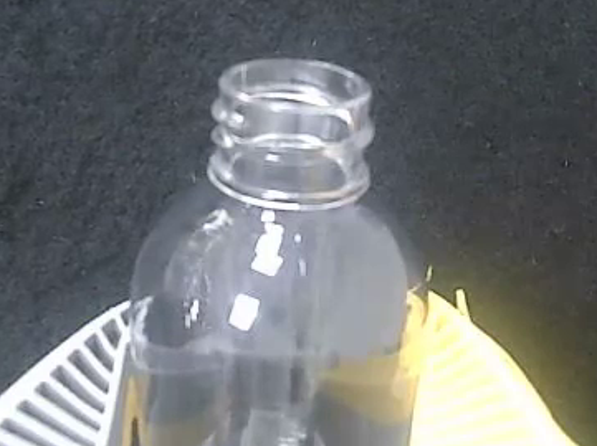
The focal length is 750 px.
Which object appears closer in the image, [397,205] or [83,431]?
[83,431]

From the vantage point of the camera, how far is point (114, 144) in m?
0.22

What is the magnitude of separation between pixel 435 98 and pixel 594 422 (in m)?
0.10

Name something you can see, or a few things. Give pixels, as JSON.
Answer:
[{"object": "clear bottle", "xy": [273, 324]}]

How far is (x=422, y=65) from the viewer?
0.24 m

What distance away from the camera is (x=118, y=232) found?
21.1 centimetres

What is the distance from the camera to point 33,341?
0.20 metres

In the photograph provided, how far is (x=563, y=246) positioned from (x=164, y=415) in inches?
6.15

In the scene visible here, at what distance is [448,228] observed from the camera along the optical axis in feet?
0.73

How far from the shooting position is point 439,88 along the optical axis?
24.2 cm

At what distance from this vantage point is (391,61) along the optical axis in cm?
24.3

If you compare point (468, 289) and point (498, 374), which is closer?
point (498, 374)

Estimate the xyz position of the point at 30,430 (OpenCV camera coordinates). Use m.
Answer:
(-0.035, 0.027, 0.096)

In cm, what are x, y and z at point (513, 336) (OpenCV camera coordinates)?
(6.0, 3.2, 21.3)

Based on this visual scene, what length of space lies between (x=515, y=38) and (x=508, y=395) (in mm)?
174

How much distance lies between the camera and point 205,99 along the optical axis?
9.06 inches

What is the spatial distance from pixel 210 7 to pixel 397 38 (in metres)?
0.06
